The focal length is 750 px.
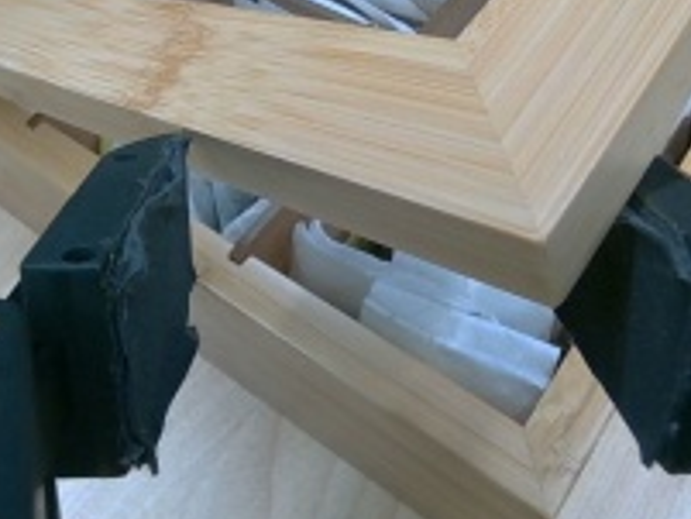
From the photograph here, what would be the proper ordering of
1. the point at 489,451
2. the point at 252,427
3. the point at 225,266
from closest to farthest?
the point at 489,451 → the point at 225,266 → the point at 252,427

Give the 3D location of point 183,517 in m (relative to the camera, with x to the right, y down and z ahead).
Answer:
(-0.045, 0.071, 0.210)

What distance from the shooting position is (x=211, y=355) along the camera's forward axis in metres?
0.219

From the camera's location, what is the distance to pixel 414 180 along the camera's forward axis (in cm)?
9.2

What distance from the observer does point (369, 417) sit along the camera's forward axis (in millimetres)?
158

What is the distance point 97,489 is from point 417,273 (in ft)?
0.388

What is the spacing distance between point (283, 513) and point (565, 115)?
152 mm

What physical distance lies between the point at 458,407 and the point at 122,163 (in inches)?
3.12

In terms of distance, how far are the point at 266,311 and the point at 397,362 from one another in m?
0.029

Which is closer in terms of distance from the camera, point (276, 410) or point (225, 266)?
point (225, 266)

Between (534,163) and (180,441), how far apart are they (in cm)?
16.2

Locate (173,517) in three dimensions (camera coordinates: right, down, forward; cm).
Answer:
(-4.8, 7.1, 21.0)

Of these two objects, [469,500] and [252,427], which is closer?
[469,500]

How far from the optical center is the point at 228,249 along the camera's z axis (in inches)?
6.41

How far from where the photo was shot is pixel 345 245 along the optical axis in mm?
165

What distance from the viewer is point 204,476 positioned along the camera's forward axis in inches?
8.45

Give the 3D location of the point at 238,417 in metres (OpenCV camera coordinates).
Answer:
(-0.031, 0.046, 0.222)

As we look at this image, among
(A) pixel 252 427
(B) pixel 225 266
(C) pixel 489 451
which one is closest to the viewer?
(C) pixel 489 451

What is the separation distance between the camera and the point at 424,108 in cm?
9.8

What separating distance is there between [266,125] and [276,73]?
12 mm

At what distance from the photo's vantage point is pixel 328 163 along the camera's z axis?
0.097 meters

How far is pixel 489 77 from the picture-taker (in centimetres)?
9.8

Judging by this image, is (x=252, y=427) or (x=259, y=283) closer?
(x=259, y=283)
